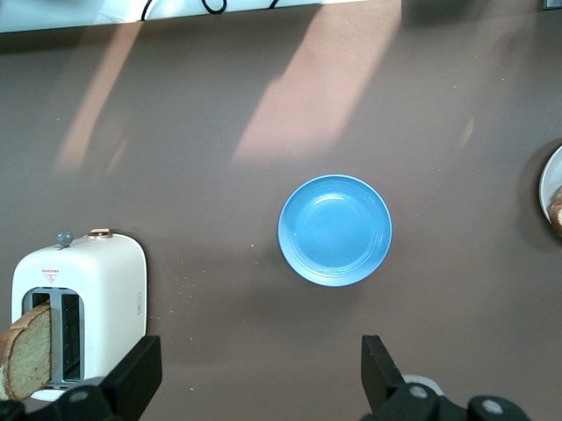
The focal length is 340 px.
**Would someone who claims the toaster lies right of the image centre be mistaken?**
yes

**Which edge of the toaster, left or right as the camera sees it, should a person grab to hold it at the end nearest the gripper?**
right

